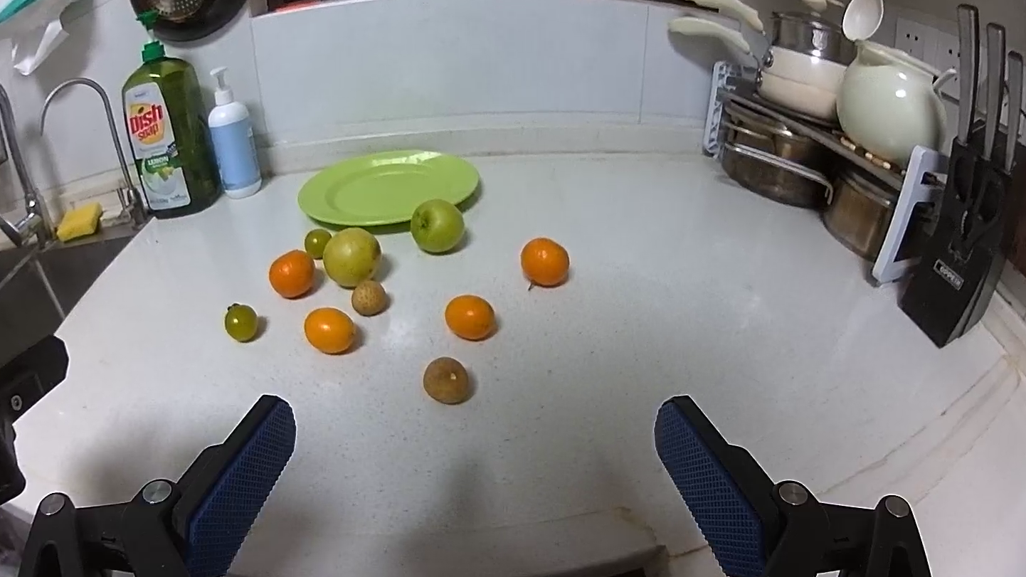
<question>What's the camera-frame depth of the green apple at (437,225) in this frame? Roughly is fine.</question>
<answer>About 15 inches</answer>
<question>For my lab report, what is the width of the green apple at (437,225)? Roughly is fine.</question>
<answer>About 2 inches</answer>
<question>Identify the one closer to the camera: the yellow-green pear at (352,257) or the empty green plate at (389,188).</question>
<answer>The yellow-green pear</answer>
